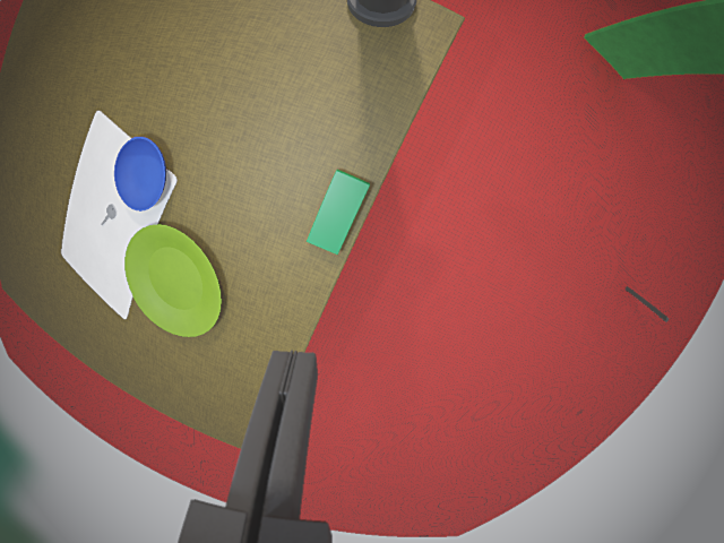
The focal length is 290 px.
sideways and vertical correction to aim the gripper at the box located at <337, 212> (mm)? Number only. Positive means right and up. [5, 9]
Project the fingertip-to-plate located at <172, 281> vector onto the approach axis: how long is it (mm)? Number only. 281
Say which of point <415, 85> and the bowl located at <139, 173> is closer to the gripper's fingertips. point <415, 85>
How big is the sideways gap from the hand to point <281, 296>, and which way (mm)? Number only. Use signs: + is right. -91
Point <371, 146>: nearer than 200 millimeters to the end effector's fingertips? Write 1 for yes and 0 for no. 0
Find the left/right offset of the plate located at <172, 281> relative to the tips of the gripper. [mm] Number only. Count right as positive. -290
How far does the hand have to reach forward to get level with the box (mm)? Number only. 262
